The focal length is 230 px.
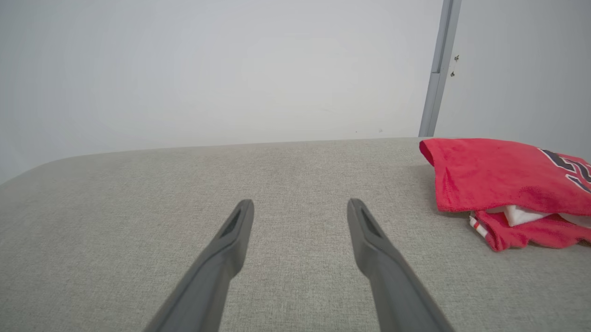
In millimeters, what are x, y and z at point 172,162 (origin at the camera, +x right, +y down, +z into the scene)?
(-227, -6, 423)

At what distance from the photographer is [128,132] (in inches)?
26.87

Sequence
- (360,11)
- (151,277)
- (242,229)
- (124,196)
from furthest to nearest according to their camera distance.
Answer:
(360,11), (124,196), (151,277), (242,229)

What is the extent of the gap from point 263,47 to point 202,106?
234 millimetres

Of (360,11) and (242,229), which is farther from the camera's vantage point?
(360,11)

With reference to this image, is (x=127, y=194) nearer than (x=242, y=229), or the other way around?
(x=242, y=229)

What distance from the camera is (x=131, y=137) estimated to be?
2.268ft

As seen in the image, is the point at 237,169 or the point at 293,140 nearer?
the point at 237,169

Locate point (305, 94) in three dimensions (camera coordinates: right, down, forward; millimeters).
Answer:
(27, -190, 611)

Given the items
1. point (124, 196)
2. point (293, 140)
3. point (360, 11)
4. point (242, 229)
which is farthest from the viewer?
point (293, 140)

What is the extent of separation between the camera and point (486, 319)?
6.48 inches

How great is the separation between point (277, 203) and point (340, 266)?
0.11m

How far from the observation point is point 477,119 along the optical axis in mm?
676

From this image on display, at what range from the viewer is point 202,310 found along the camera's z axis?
0.06 m

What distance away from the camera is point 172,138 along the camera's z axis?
685 mm

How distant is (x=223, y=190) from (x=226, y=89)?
1.261 ft

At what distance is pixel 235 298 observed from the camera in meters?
0.20

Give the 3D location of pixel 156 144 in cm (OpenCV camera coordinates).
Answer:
(-42.3, -6.6, 69.6)

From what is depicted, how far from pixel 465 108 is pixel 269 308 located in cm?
76.0

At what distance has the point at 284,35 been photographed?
542mm

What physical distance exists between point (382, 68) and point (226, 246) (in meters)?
0.61

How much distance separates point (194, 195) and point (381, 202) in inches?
9.74

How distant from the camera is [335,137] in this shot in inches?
26.10
